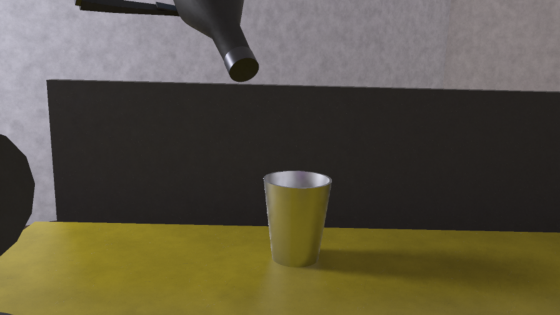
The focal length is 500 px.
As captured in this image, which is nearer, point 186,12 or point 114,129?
point 186,12

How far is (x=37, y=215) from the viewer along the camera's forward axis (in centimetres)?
250.3

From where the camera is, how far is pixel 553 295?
1.790ft

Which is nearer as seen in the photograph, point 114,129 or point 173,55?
point 114,129

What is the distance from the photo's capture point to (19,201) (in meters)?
0.346

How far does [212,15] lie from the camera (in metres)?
0.507

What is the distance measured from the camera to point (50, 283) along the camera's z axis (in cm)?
54.5

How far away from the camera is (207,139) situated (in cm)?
80.3

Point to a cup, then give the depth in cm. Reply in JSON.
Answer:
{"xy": [296, 215], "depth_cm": 57.7}

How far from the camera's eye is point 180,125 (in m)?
0.798

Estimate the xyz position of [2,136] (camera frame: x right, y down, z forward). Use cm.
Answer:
(-18.1, -1.4, 32.9)

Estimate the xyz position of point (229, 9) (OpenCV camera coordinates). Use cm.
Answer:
(-5.1, -15.0, 51.0)

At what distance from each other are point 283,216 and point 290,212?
0.011 metres

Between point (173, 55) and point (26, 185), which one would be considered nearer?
point (26, 185)

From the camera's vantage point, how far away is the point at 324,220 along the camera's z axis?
60.3 cm

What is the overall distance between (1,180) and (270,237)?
0.337 metres

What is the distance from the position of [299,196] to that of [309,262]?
0.295 feet

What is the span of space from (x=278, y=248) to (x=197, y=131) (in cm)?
28.1
